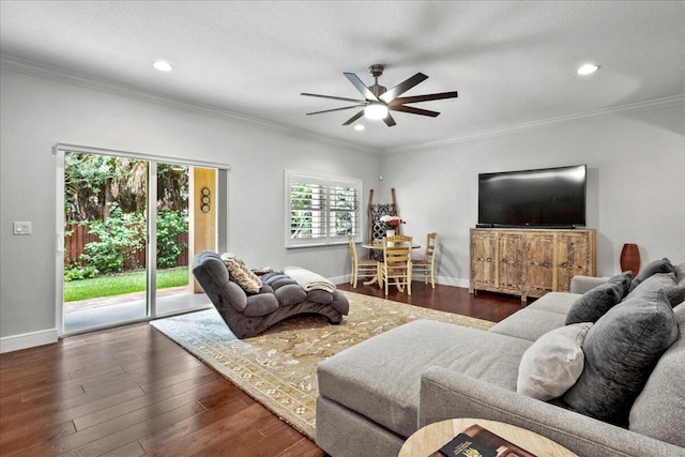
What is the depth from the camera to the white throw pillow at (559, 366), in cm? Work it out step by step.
Edge pixels: (554, 328), (554, 399)
True size across the line of sight ≈ 25.6 cm
Size in pixels = 399 - 328 = 71 px
Focal length ≈ 340 px
Depth = focal length · true size / size in pixels = 340 · 25.6 / 71 = 122.6 cm
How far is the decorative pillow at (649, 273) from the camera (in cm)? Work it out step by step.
Edge pixels: (630, 286), (676, 272)
True size across the line of sight ≈ 34.5 cm
Size in pixels = √((676 - 630)² + (286 - 272)²) = 48 px
Depth = focal length · true size / size in pixels = 340 · 34.5 / 48 = 244.4 cm
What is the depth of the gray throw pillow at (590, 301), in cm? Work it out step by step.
Edge pixels: (565, 325), (617, 283)
True size across the line of sight ≈ 34.9 cm
Size in pixels = √((617 - 565)² + (325 - 283)²) = 67 px
Depth = focal length · true size / size in pixels = 340 · 34.9 / 67 = 177.1 cm
